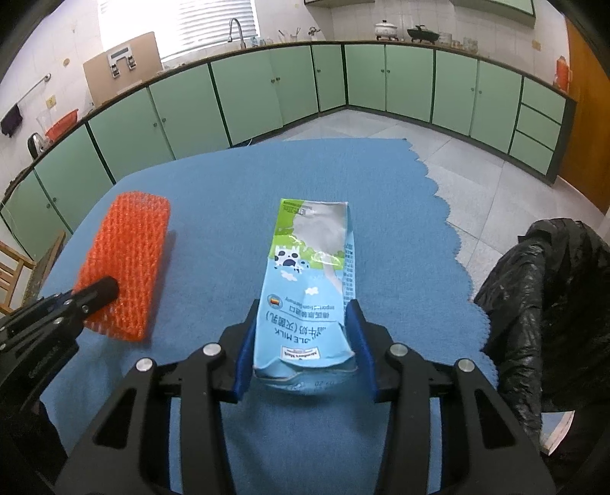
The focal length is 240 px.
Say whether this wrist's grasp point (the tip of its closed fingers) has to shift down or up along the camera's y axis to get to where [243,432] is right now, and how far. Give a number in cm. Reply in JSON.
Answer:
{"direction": "down", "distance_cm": 6.3}

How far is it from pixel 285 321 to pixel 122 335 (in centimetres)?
12.8

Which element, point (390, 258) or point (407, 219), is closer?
point (390, 258)

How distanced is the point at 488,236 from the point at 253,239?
3.344 feet

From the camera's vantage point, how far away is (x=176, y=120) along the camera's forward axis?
3.749 feet

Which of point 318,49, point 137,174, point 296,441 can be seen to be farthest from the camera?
point 318,49

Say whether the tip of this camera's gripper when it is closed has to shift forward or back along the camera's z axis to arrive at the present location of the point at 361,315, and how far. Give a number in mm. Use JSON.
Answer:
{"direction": "back", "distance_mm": 27}

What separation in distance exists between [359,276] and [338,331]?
5.8 cm

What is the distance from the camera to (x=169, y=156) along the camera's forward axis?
1.243m

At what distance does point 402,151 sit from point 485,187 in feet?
3.870

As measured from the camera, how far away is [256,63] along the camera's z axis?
124.1 centimetres

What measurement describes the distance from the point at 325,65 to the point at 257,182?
2.099 metres

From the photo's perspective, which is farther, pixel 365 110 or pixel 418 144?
pixel 365 110

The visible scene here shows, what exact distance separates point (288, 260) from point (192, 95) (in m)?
1.565

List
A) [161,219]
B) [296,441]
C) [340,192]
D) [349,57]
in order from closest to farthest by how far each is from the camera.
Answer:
[296,441] → [161,219] → [340,192] → [349,57]

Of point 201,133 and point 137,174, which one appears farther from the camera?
point 201,133

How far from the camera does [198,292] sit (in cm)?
16.0

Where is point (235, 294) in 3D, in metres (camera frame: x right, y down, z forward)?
(-0.050, 0.032, 0.156)

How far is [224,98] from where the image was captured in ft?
4.174

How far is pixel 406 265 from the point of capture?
153 millimetres

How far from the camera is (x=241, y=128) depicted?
59.31 inches

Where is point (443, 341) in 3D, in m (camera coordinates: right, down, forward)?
(0.081, 0.055, 0.113)

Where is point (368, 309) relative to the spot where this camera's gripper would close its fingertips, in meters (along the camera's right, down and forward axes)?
(0.037, 0.001, 0.008)

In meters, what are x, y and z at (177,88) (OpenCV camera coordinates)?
(-0.799, -0.990, 1.018)

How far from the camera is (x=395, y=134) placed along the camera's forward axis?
1.528 meters

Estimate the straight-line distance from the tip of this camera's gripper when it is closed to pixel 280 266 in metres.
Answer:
0.031

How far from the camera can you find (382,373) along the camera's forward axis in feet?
0.222
